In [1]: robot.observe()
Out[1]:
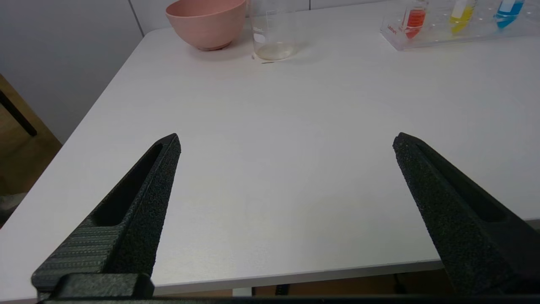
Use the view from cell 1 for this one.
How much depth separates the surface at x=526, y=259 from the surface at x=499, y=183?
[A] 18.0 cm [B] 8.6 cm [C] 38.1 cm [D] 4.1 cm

A

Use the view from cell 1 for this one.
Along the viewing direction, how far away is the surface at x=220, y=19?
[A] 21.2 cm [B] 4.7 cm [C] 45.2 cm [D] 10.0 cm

C

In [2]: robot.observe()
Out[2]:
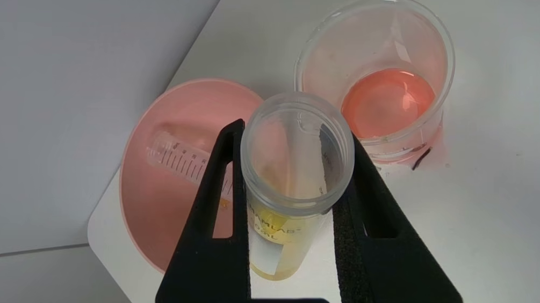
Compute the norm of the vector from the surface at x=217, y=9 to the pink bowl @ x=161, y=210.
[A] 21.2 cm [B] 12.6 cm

A

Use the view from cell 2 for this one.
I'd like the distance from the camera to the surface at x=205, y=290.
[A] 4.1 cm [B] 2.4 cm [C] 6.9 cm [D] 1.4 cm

C

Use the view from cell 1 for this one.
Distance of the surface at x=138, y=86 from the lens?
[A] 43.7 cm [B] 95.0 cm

A

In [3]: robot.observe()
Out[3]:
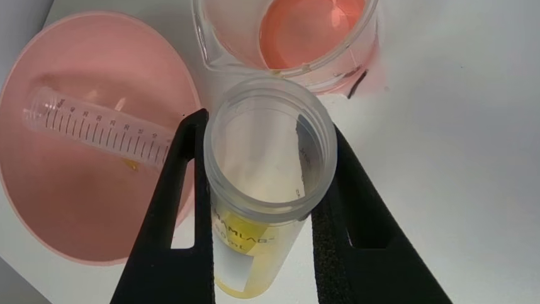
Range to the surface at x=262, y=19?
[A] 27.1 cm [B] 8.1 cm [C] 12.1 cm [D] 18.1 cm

A

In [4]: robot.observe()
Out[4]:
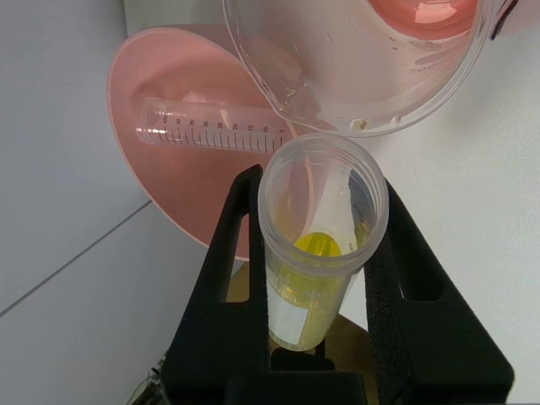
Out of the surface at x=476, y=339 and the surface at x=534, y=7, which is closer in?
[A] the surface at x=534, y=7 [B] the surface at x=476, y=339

B

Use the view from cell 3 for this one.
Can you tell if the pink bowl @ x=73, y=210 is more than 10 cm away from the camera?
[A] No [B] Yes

B

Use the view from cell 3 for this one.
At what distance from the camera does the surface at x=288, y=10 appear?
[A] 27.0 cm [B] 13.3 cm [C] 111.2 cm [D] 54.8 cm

A

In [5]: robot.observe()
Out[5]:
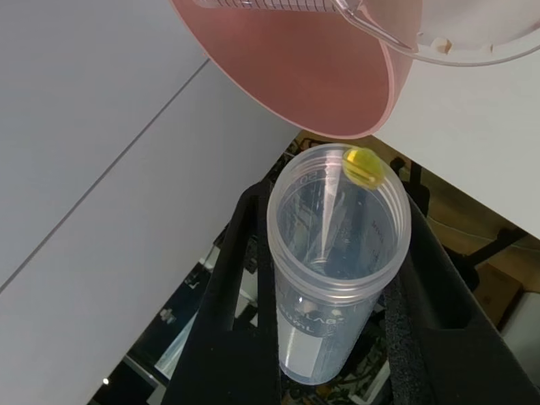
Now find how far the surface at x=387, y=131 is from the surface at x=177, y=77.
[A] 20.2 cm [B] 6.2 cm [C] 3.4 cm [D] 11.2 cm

A

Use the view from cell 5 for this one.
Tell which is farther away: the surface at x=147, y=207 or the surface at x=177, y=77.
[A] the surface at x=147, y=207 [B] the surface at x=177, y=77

A

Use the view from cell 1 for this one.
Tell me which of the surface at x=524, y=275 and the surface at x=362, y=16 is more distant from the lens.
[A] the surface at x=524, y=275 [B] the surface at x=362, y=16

B

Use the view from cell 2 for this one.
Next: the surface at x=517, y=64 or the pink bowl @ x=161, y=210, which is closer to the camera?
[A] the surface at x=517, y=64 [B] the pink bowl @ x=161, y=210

A

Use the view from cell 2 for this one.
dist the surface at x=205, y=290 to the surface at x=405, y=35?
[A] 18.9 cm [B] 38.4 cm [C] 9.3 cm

A

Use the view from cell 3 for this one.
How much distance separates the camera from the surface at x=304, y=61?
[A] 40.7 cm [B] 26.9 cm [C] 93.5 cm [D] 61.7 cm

B

